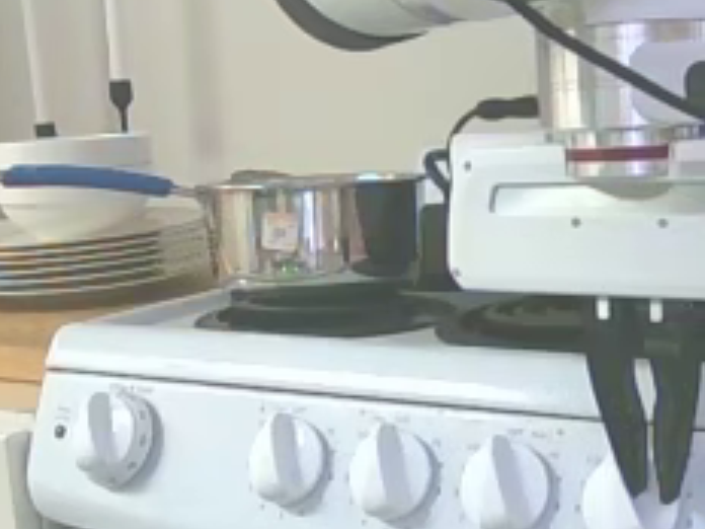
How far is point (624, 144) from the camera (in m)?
0.539
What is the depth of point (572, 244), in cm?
57.3
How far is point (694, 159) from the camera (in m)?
0.526
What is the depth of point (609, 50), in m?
0.523
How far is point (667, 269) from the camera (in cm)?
54.5
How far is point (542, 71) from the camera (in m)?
0.552
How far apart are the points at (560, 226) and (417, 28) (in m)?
0.120
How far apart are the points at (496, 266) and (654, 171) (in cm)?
9.9
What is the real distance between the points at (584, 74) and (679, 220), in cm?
7.8
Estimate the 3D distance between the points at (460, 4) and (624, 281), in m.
0.158
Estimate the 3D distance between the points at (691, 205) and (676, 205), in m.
0.007
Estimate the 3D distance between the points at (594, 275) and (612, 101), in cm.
8.8
